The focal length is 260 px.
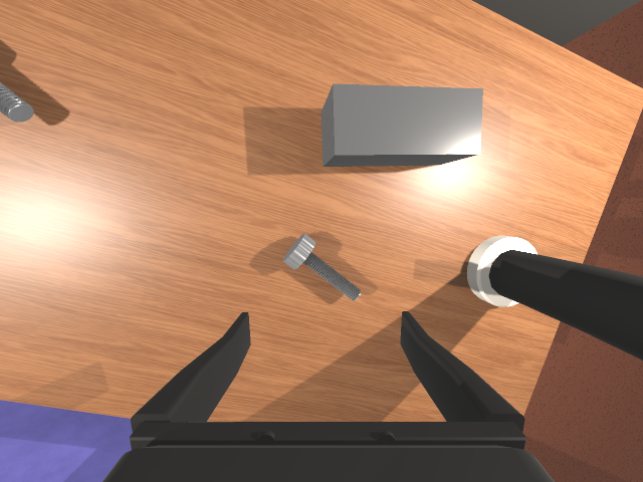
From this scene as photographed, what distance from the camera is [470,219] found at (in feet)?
1.094

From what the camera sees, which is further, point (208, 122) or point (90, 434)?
point (90, 434)

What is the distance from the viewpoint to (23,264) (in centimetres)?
26.6

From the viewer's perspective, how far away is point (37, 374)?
280mm

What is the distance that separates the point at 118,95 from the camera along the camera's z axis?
26.0cm

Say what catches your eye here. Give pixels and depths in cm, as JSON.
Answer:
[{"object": "bolt", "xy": [318, 266], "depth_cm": 28.5}, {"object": "block", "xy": [400, 125], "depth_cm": 23.7}]

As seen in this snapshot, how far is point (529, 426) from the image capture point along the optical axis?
147.9 cm

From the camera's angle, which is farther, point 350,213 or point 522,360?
point 522,360

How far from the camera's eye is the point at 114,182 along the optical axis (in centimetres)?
26.9

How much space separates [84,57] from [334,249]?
1.013ft

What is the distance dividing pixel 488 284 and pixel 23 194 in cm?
51.1

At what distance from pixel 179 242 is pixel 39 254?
0.436 feet

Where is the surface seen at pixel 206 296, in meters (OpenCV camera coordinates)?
(-0.129, 0.062, 0.297)

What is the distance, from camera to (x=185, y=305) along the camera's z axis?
29.4cm

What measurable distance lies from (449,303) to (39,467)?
749mm

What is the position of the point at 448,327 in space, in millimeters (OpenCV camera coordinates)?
(167, 114, 348)

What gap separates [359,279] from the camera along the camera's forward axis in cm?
32.1

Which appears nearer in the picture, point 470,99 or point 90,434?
point 470,99
